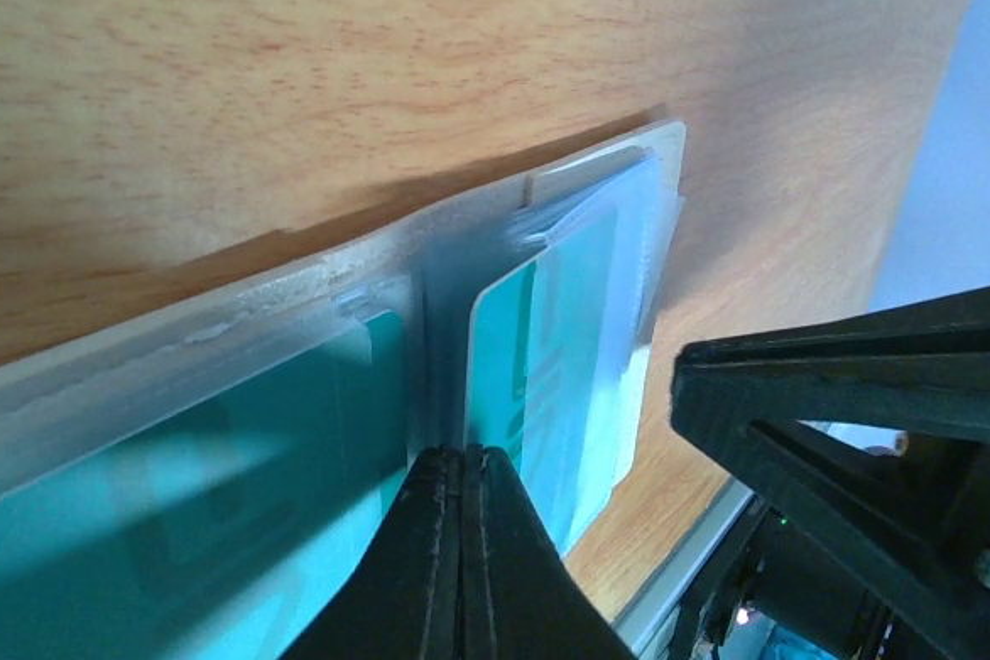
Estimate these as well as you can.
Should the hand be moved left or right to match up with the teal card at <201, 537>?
left
